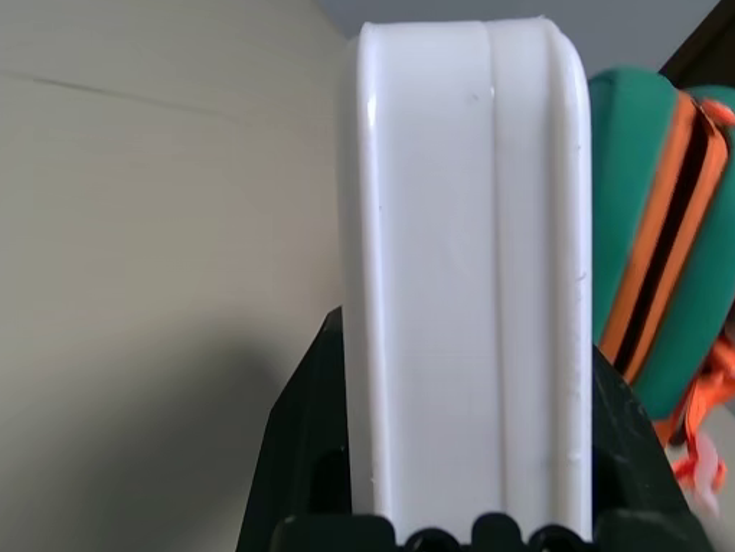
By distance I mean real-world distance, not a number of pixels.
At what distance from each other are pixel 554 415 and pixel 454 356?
0.046 feet

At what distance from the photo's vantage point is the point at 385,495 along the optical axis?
68mm

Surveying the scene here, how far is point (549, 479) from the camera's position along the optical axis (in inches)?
2.66

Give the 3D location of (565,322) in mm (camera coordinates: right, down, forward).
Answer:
(24, 6, 67)

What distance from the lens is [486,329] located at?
0.068m

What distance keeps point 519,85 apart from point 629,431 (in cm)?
4.9

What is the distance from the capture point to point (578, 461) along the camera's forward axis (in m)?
0.068

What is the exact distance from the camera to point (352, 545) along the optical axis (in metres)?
0.062

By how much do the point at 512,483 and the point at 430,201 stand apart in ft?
0.117

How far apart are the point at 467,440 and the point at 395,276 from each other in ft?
0.072

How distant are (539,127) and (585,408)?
0.035 m

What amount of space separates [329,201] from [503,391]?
468 millimetres

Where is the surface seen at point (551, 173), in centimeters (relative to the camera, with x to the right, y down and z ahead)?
(2.2, -1.2, 6.7)

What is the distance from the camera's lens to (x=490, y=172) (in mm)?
68

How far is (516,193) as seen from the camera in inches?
2.65

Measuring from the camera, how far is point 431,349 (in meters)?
0.068

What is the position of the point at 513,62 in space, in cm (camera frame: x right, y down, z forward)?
(1.8, -2.6, 6.8)

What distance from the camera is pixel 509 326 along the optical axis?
0.221 feet
